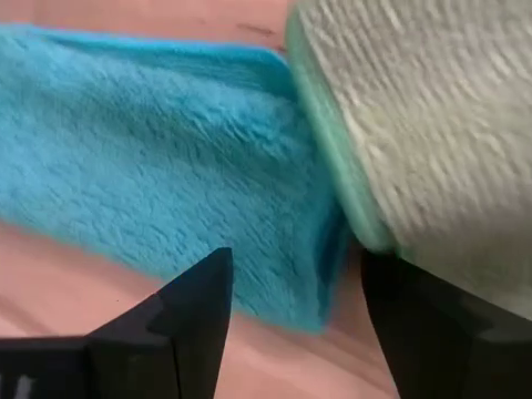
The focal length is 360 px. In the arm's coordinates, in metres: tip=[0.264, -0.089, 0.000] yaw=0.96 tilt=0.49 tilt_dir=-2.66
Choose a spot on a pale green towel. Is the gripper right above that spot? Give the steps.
Pale green towel: pixel (482, 132)
Spot straight below the gripper: (308, 256)
Gap right in the picture ≈ 0.042 m
Gap up in the picture ≈ 0.037 m
Picture right, in the arm's axes = (cos(yaw), sin(yaw)) = (cos(0.96), sin(0.96)) = (0.574, 0.819)
Picture up, in the arm's axes = (-sin(yaw), cos(yaw)) = (-0.819, 0.574)
Move = gap right · picture right + gap up · picture up = 0.042 · (0.574, 0.819) + 0.037 · (-0.819, 0.574) = (-0.006, 0.056) m
New position = tip + move = (0.264, -0.089) + (-0.006, 0.056) = (0.258, -0.033) m
Distance to move = √((-0.006)² + 0.056²) = 0.056 m
Lined up (within 0.02 m)? 0.056 ≥ 0.02, so no
